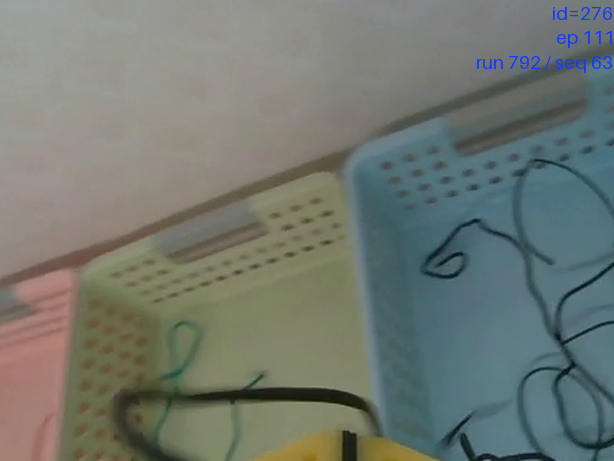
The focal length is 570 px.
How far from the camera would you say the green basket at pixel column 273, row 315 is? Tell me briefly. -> Maybe 420 mm.
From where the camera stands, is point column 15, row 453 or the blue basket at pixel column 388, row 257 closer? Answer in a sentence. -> That would be the blue basket at pixel column 388, row 257.
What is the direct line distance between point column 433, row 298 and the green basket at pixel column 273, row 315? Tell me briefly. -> Close to 122 mm.
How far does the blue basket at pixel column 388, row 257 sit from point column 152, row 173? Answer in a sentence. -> I'd say 170 mm.
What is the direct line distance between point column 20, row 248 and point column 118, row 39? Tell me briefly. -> About 233 mm apart.
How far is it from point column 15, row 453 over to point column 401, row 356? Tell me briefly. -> Best guess: 354 mm.
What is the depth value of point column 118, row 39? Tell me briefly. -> Roughly 299 mm.
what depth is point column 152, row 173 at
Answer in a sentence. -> It's about 394 mm away.
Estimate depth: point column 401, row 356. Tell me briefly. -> 316 mm.
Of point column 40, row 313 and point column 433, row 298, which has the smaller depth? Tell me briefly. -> Point column 433, row 298.
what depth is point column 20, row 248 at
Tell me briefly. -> Roughly 459 mm.
